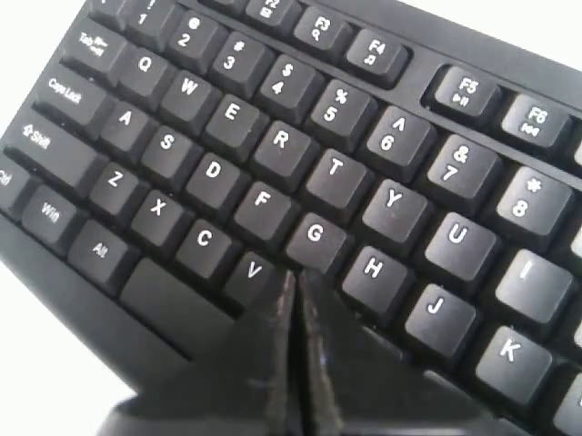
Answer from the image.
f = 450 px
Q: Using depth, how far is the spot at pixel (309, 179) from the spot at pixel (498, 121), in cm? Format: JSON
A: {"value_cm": 5.4}
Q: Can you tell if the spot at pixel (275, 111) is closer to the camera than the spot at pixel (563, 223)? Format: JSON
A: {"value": false}
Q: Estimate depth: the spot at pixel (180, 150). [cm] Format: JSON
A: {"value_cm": 14.5}
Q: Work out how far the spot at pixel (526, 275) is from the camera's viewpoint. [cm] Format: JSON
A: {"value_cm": 11.3}
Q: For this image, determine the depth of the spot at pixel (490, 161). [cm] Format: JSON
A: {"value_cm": 12.0}
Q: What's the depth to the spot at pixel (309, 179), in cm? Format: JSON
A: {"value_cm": 13.2}
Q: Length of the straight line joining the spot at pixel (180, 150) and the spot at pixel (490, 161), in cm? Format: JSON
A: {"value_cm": 9.2}
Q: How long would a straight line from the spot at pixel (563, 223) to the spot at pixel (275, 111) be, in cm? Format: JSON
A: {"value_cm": 8.6}
